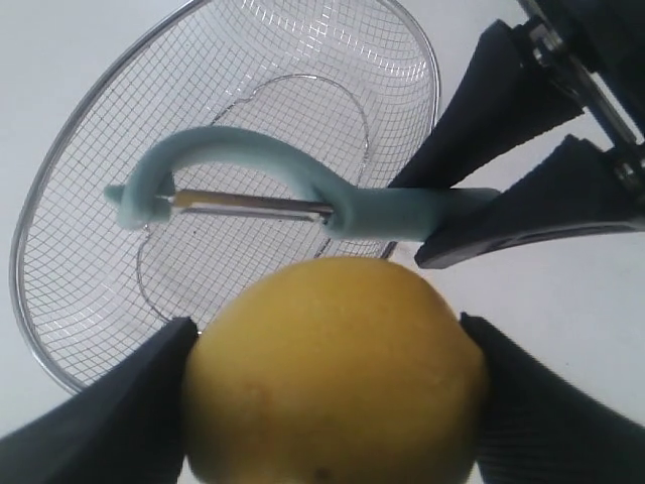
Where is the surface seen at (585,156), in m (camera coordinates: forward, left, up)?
(0.136, -0.072, 0.017)

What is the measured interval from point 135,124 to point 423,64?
0.20 m

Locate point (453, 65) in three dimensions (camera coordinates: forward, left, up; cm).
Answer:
(38.7, -10.2, 12.0)

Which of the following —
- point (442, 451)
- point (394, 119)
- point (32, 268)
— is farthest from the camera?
point (394, 119)

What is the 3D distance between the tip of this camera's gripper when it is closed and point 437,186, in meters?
0.09

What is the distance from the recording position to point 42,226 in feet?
1.00

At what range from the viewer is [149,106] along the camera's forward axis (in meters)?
0.35

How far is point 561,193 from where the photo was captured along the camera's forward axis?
14.2 centimetres

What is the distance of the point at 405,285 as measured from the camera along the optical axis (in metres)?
0.10

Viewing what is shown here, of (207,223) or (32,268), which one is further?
(207,223)

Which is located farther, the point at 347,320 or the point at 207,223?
the point at 207,223

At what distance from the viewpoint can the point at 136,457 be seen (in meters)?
0.08

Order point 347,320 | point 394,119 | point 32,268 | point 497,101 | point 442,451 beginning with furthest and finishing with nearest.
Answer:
1. point 394,119
2. point 32,268
3. point 497,101
4. point 347,320
5. point 442,451

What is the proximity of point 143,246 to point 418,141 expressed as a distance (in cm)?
20.1

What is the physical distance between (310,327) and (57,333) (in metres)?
0.25

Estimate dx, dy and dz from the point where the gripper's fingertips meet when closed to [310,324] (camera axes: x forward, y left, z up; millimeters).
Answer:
(-32, 3, 13)

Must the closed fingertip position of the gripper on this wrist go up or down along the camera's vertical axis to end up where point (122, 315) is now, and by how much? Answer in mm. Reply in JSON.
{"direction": "down", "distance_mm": 31}

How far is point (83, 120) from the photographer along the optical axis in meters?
0.32

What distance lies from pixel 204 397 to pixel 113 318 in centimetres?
26.3

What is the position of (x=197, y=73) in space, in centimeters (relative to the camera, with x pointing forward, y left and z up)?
(36.3, 9.0, 10.7)

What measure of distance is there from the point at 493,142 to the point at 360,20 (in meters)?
0.21

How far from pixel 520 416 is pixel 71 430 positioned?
72 mm

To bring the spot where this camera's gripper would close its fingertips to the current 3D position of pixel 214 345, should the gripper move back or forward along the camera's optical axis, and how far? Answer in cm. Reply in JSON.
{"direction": "back", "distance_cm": 2.6}

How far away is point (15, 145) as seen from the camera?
395 mm

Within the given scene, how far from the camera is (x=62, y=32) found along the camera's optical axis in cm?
42.9

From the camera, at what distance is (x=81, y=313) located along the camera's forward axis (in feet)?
1.02

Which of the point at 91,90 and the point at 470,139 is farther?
the point at 91,90
